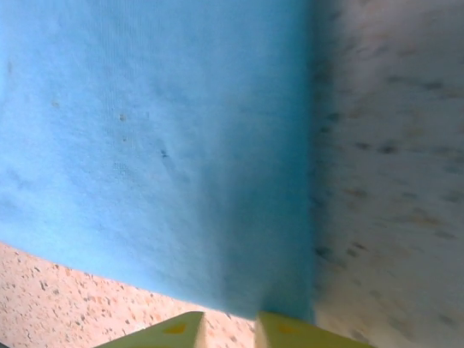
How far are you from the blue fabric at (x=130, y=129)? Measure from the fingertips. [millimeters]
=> 62 millimeters
